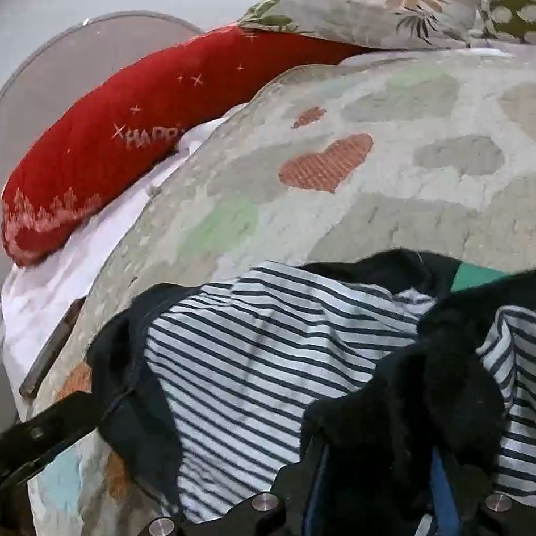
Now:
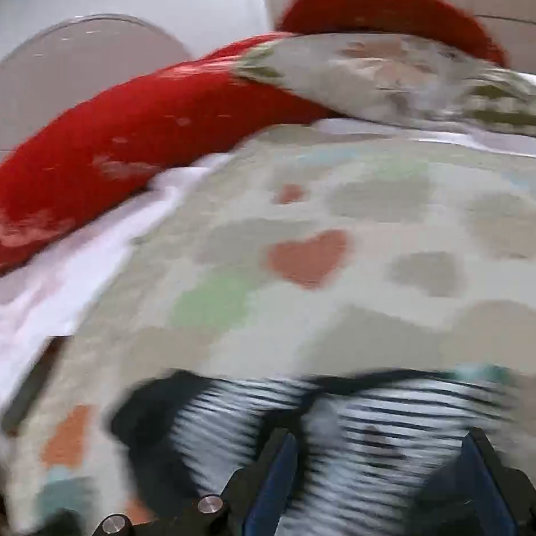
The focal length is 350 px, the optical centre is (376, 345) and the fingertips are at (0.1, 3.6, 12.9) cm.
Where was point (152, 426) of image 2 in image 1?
[124, 344]
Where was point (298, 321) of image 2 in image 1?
[315, 222]
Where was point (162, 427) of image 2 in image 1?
[131, 342]
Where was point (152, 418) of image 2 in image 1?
[123, 334]
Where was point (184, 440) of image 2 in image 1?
[158, 353]
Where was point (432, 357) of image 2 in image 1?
[476, 234]
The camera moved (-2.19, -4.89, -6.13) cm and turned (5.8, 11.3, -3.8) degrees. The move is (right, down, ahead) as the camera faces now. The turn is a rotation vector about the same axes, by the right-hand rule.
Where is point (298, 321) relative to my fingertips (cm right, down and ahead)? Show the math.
In image 1: (315, 222)
Lens distortion: too large to triangulate
Depth ≈ 29.2 cm
Right of the camera ≈ -6.7 cm
Down from the camera ≈ -2.0 cm
Offset = (right, down, depth) − fingertips = (-6.7, -2.0, 29.2) − (0.1, 3.6, 12.9) = (-6.8, -5.6, 16.3) cm
Between the fingers? no
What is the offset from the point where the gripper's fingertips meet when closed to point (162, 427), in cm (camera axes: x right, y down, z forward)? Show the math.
In image 1: (131, 342)
Lens distortion: large, but it mostly cancels out here
Without the rotation = (131, 342) rotated by (-5.8, -11.3, 3.8) degrees = (9, 358)
Shift in x = 9 − 162 = -153 px
Pixels from centre = 9 − 376 = -367 px
Depth = (focal length × move right − pixels from centre × move ahead) / shift = (350 × (-2.19) − (-367) × (-6.13)) / (-153) = (-766.5 − 2249.71) / (-153) = -3016.21 / (-153) = 19.7 cm
Right of the camera ≈ -14.4 cm
Down from the camera ≈ 5.5 cm
Offset = (right, down, depth) − fingertips = (-14.4, 5.5, 19.7) − (0.1, 3.6, 12.9) = (-14.5, 1.9, 6.8) cm
Between the fingers? no
